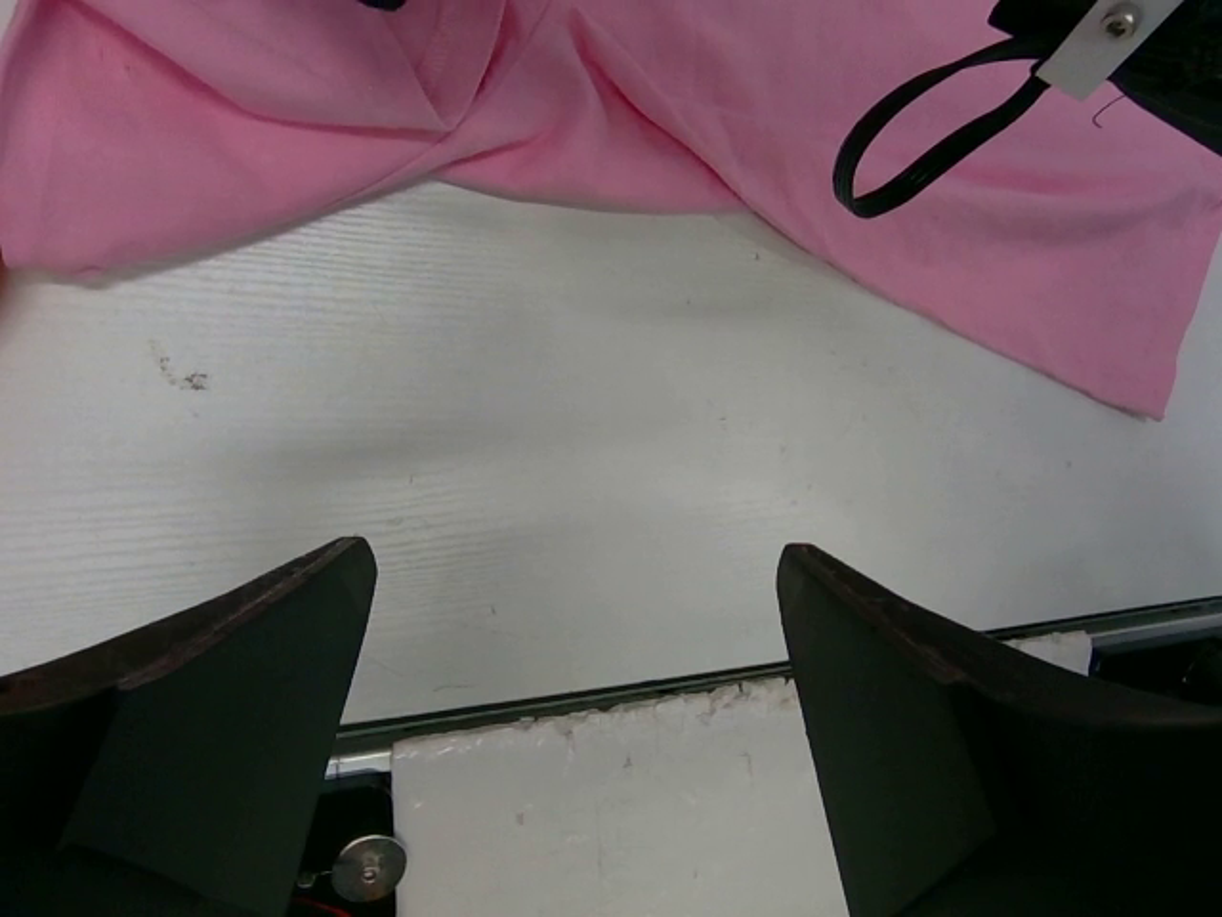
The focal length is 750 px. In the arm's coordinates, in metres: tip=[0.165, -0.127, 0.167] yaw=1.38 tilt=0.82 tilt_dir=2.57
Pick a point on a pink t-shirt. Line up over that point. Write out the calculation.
Pink t-shirt: at (184, 125)
Spot straight below the gripper: (442, 460)
Gap right in the image ≈ -0.083 m
Gap up in the image ≈ 0.114 m
Image right, in the arm's axes = (cos(yaw), sin(yaw)) = (cos(1.38), sin(1.38)) = (0.190, 0.982)
Image up, in the arm's axes = (-sin(yaw), cos(yaw)) = (-0.982, 0.190)
Move = gap right × image right + gap up × image up = -0.083 × (0.190, 0.982) + 0.114 × (-0.982, 0.190) = (-0.128, -0.060) m
New position = tip + move = (0.165, -0.127) + (-0.128, -0.060) = (0.037, -0.187) m
Length of the move = √((-0.128)² + (-0.060)²) = 0.141 m
Lined up already (within 0.02 m)? 0.141 ≥ 0.02, so no
